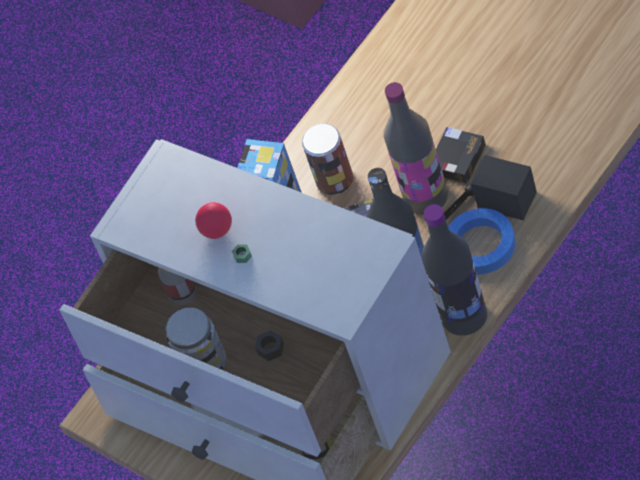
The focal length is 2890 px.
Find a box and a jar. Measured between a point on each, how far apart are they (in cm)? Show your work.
Box: pixel (459, 153), depth ≈ 483.1 cm
Jar: pixel (195, 337), depth ≈ 441.4 cm
Offset in the image plane ≈ 51.6 cm
Depth offset = 483.1 - 441.4 = 41.7 cm
Total distance = √(offset in the image plane² + depth offset²) = √(51.6² + 41.7²) = 66.3 cm
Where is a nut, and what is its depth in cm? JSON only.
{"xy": [239, 250], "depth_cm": 442.2}
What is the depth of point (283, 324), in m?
4.530
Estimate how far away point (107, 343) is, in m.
4.463
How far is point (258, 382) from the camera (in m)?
4.479
